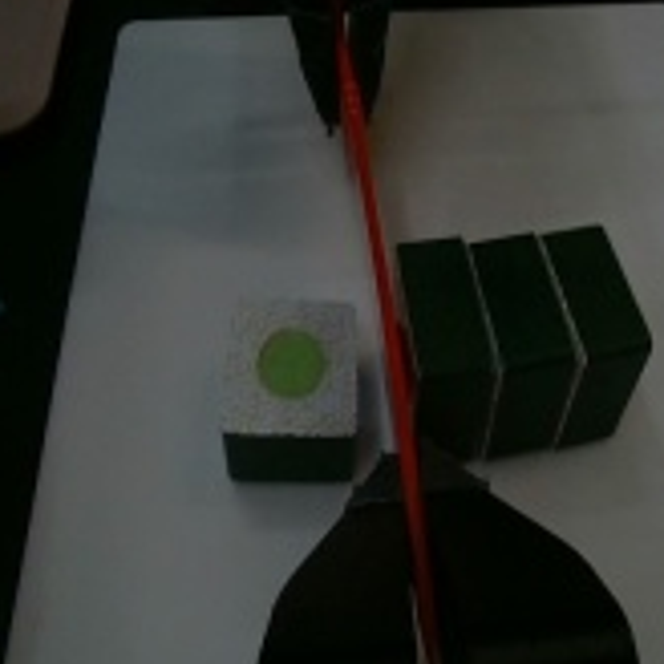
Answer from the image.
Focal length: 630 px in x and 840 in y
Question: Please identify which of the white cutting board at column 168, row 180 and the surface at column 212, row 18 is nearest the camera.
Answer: The white cutting board at column 168, row 180.

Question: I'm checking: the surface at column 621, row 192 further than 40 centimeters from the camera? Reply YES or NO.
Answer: NO.

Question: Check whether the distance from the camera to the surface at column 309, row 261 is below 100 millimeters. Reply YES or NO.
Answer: NO.

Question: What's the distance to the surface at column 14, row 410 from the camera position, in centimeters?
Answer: 19.2 centimeters.

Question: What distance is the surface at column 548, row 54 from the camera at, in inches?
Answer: 10.5 inches.

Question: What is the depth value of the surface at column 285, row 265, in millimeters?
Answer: 214 millimeters.

